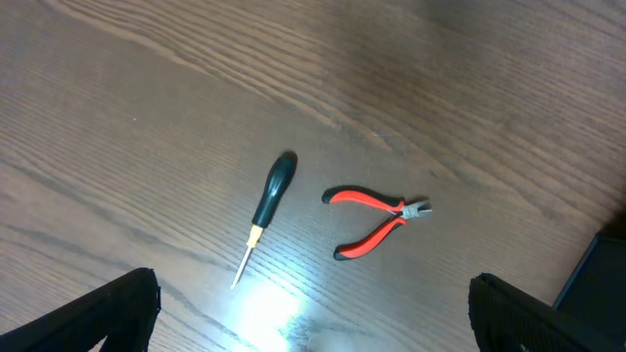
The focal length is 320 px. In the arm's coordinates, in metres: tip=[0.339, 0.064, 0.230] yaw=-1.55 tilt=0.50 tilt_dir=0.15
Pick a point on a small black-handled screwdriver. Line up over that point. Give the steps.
Small black-handled screwdriver: pixel (284, 167)
Spot straight below the gripper: (329, 216)
Gap right in the image ≈ -0.047 m
Gap up in the image ≈ 0.051 m
Image right, in the arm's axes = (cos(yaw), sin(yaw)) = (cos(-1.55), sin(-1.55)) = (0.021, -1.000)
Image up, in the arm's axes = (-sin(yaw), cos(yaw)) = (1.000, 0.021)
Move = gap right × image right + gap up × image up = -0.047 × (0.021, -1.000) + 0.051 × (1.000, 0.021) = (0.050, 0.048) m
Goal = tip + move = (0.339, 0.064) + (0.050, 0.048) = (0.389, 0.112) m
Distance to move = √(0.050² + 0.048²) = 0.069 m
Lined up before moving (within 0.02 m)? 0.069 ≥ 0.02, so no
